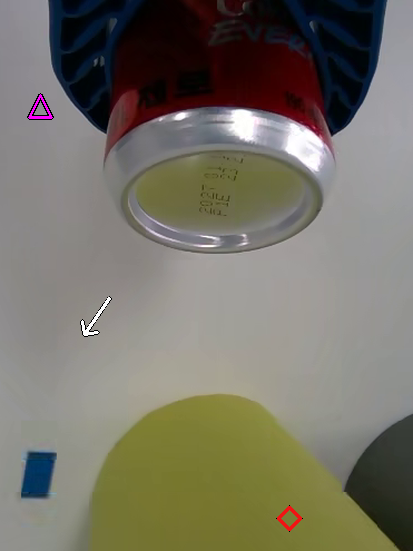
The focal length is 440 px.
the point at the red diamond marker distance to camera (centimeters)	20.4
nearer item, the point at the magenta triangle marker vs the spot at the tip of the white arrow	point at the magenta triangle marker
